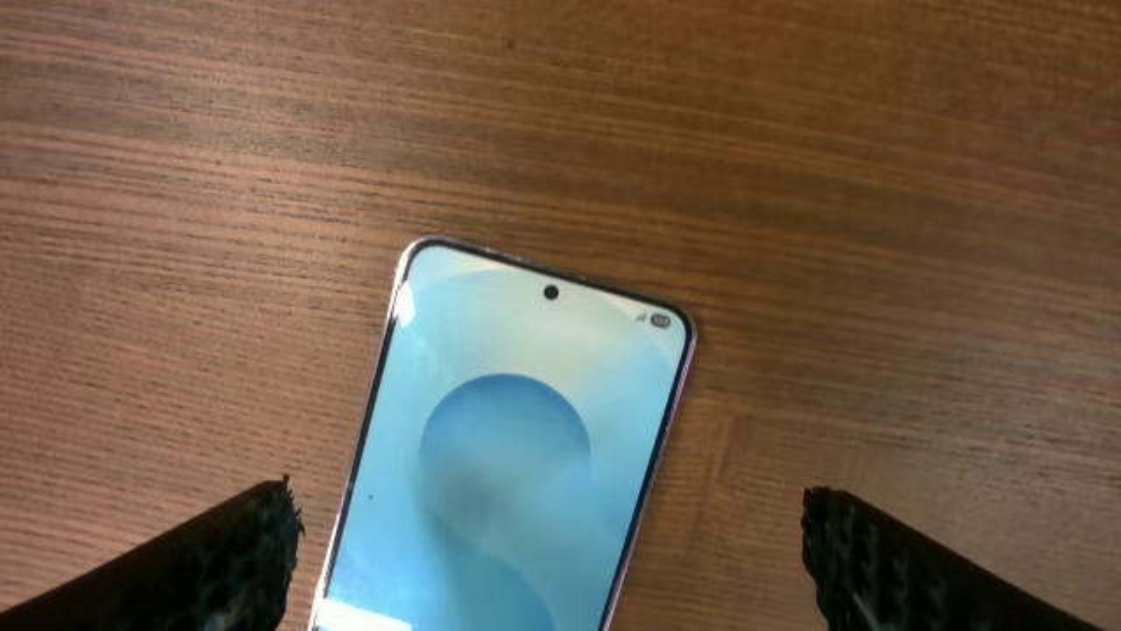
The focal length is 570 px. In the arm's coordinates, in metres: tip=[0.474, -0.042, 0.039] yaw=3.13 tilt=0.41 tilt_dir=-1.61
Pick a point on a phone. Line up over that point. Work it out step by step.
Phone: at (535, 358)
Going straight down, the gripper lands at: (555, 449)
Error right in the image ≈ -0.005 m
Error up in the image ≈ 0.022 m
Image right, in the arm's axes = (cos(yaw), sin(yaw)) = (cos(3.13), sin(3.13)) = (-1.000, 0.012)
Image up, in the arm's axes = (-sin(yaw), cos(yaw)) = (-0.012, -1.000)
Move = error right × image right + error up × image up = -0.005 × (-1.000, 0.012) + 0.022 × (-0.012, -1.000) = (0.005, -0.022) m
Goal = tip + move = (0.474, -0.042) + (0.005, -0.022) = (0.479, -0.064) m
Distance to move = √(0.005² + (-0.022)²) = 0.023 m
Lined up to begin with (within 0.02 m)? 0.023 ≥ 0.02, so no
